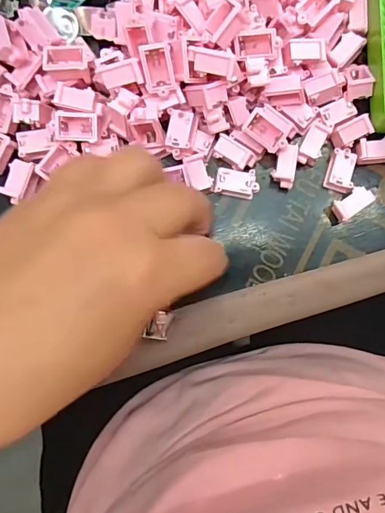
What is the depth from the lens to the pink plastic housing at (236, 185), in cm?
30.8
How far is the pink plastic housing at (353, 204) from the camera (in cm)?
31.0
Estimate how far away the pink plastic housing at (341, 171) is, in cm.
31.4
